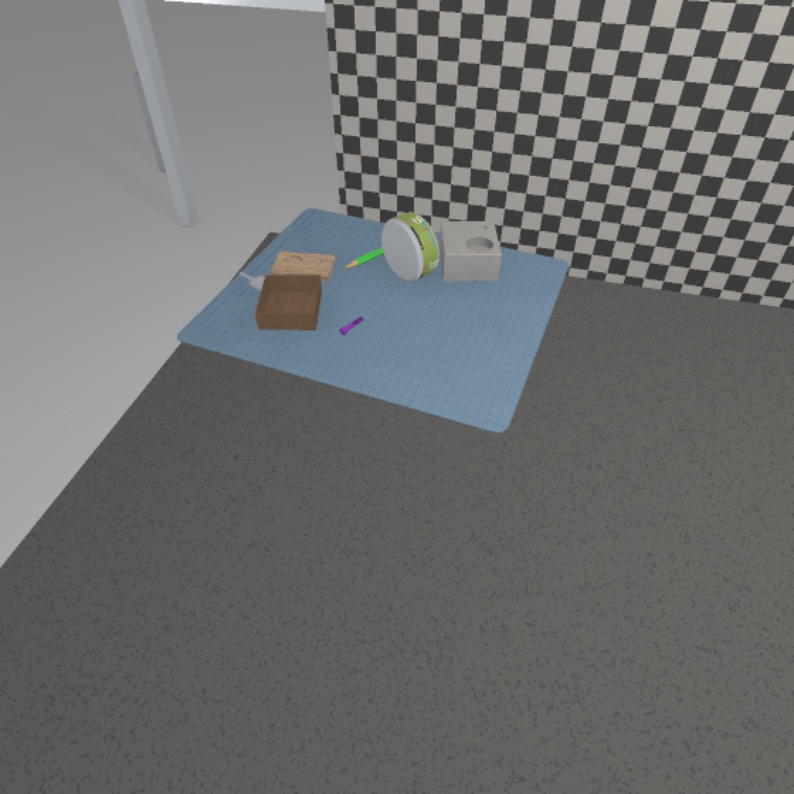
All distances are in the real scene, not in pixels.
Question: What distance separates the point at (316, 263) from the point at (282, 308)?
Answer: 0.099 m.

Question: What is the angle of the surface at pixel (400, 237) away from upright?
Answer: 1°.

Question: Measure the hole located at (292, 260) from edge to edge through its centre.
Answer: 0.026 m.

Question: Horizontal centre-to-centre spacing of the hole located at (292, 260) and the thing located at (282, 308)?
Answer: 0.100 m.

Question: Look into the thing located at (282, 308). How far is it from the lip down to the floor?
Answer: 0.025 m.

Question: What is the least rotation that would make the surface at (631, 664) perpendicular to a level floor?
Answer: 90°.

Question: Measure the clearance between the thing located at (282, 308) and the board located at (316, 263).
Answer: 0.024 m.

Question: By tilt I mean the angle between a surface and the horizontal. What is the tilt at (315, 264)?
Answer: 0°.

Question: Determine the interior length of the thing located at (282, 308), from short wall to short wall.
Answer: 0.076 m.

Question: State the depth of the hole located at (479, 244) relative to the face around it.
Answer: 0.012 m.

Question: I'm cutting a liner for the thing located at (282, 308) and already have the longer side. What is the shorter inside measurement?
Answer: 0.068 m.

